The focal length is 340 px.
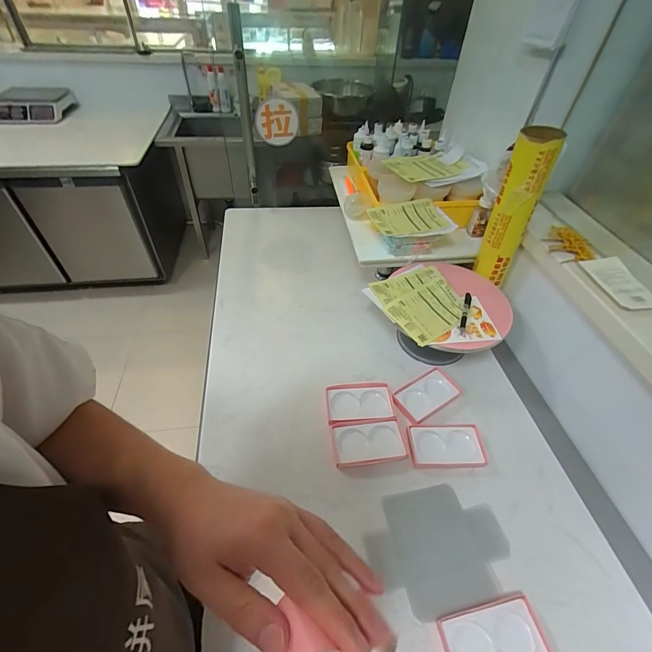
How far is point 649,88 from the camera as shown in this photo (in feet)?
2.469

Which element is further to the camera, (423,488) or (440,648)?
(423,488)

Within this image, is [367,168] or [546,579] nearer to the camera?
[546,579]

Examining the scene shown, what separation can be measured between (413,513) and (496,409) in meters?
0.308

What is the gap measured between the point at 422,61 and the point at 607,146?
1759 millimetres

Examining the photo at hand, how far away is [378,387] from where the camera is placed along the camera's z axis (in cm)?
77.1

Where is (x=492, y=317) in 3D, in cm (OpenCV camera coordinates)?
(38.8, -2.1, 79.8)

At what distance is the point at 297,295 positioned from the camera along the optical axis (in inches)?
39.56

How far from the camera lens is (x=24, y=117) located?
6.157 feet

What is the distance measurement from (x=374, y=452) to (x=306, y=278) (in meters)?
0.566

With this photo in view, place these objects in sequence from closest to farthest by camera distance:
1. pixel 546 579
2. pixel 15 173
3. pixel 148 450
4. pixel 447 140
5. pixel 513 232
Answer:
pixel 148 450 < pixel 546 579 < pixel 513 232 < pixel 447 140 < pixel 15 173

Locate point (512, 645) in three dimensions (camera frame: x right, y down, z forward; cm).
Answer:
(26.5, 45.3, 48.7)

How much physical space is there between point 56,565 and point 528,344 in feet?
3.149

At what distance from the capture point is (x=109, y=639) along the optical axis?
244 mm

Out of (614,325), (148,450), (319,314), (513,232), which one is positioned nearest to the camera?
(148,450)

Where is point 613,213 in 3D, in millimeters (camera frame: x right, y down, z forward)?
(748, -292, 892)

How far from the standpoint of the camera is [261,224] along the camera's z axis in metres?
1.227

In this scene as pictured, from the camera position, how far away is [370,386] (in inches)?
30.41

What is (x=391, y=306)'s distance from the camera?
757 mm

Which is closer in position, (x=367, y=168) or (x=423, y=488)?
(x=423, y=488)

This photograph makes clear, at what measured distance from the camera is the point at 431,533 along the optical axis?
1.961ft

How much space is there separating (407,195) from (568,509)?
2.567 feet

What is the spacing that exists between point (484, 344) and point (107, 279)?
209.5 centimetres
